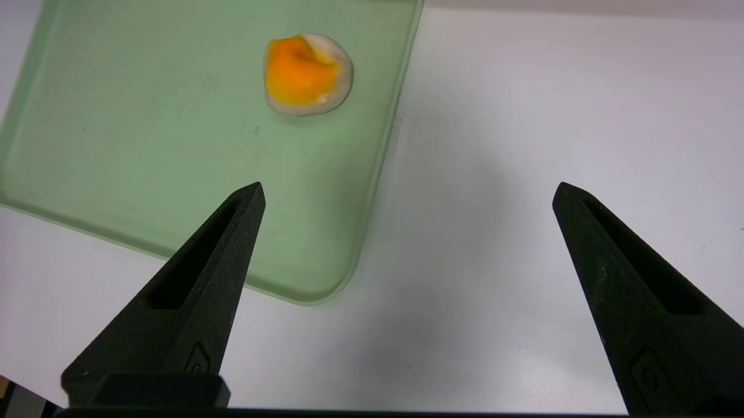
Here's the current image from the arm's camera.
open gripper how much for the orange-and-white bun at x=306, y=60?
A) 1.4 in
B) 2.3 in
B
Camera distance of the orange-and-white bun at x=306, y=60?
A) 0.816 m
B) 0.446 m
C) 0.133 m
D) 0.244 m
D
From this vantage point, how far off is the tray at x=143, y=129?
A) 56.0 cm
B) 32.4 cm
B
